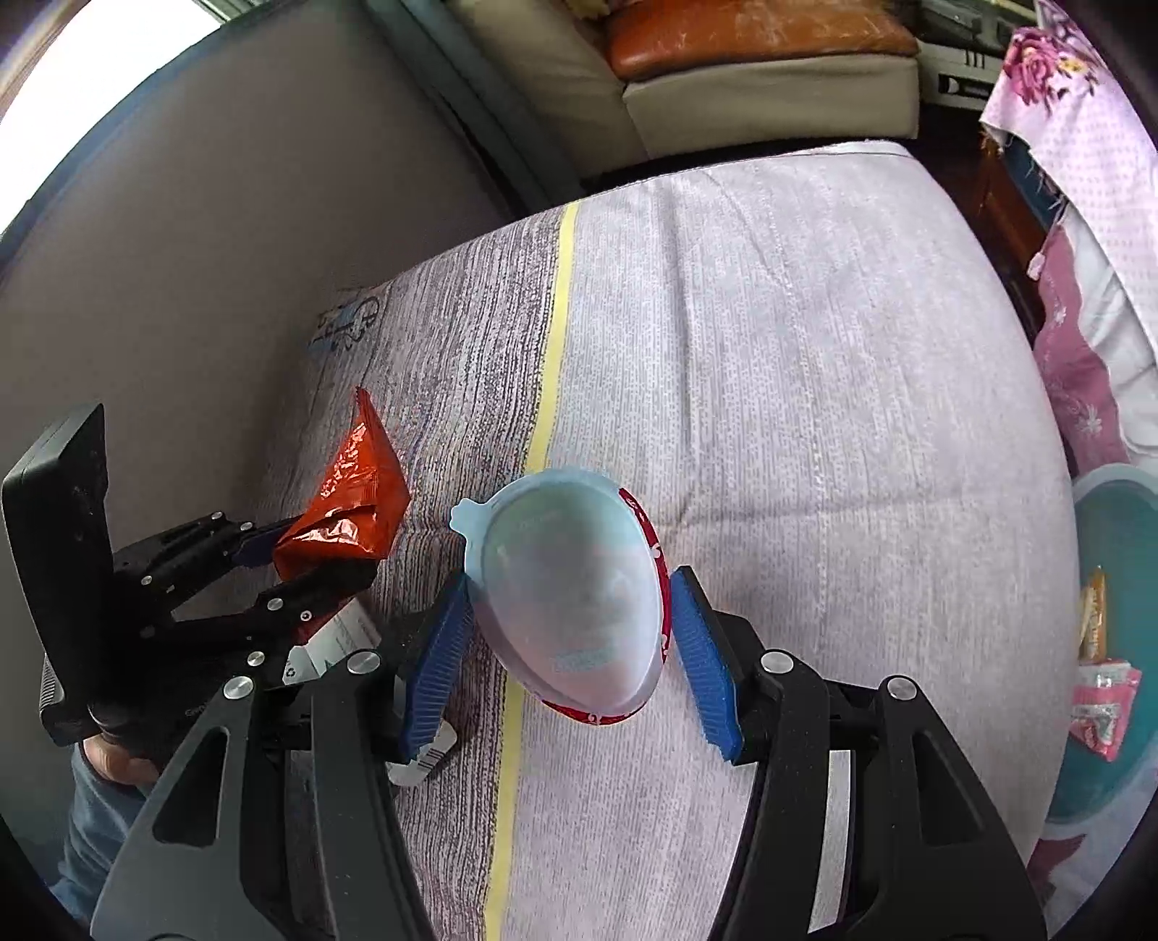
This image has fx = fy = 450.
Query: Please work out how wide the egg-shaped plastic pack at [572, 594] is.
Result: Around 5.3 cm
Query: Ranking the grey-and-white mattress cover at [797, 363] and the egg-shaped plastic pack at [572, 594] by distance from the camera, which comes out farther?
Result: The grey-and-white mattress cover
